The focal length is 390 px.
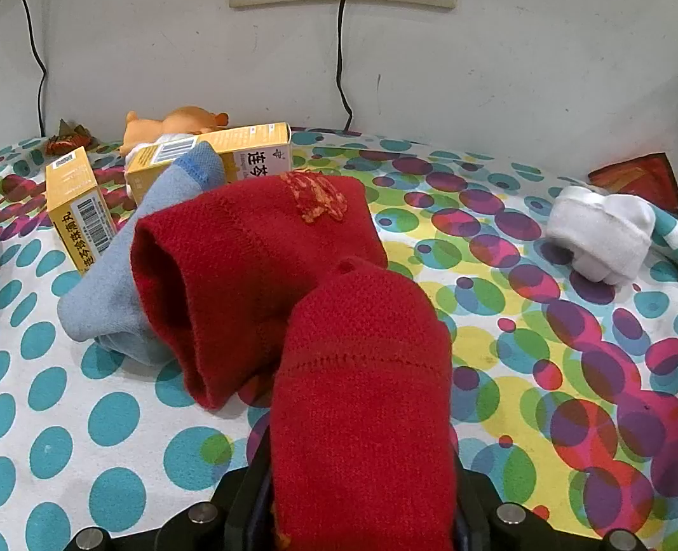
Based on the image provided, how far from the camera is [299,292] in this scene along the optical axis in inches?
4.98

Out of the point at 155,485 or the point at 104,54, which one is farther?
the point at 104,54

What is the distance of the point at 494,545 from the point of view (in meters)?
0.063

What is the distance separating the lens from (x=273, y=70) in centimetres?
29.3

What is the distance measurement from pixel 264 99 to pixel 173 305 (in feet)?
0.836

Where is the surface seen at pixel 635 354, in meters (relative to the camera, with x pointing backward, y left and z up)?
(-0.147, -0.144, -0.032)

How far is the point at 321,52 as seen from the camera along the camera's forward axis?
0.276 metres

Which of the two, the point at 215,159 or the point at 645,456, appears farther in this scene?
the point at 215,159

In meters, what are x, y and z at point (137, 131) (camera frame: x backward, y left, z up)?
(-0.252, 0.148, 0.112)

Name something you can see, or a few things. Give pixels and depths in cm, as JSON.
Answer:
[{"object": "rolled white sock", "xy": [602, 234], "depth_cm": 16.0}, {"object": "light blue sock", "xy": [122, 297], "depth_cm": 12.6}, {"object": "orange toy", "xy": [173, 122], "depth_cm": 25.5}, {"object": "red sock", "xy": [363, 418], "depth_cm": 7.9}]

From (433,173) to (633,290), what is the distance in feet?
0.504

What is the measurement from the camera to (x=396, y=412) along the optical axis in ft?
0.262

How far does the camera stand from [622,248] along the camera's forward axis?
0.155 metres

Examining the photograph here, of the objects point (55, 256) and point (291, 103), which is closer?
point (55, 256)

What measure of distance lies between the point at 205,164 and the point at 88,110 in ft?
1.051

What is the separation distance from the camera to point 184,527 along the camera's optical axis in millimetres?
65

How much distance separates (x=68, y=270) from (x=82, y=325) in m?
0.101

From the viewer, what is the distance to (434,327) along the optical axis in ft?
0.332
